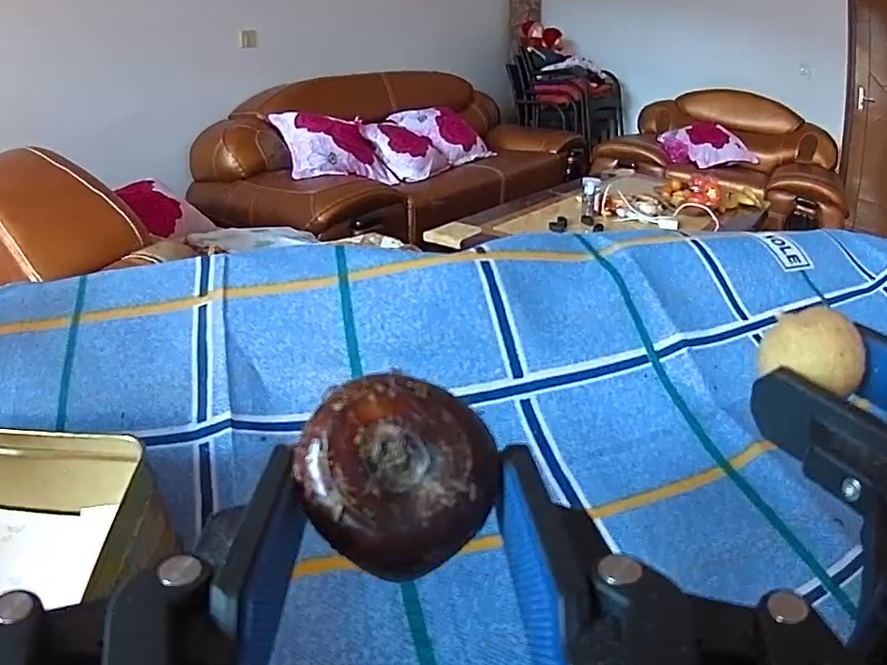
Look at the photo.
The horizontal direction the coarse woven blue cloth @ (606,351) must move in the image to reach the dark brown fruit @ (396,478) is left.
the dark brown fruit @ (396,478) is the destination; in depth from the camera, the coarse woven blue cloth @ (606,351) goes closer
the on-screen vertical direction for getting the coarse woven blue cloth @ (606,351) to the dark brown fruit @ (396,478) is down
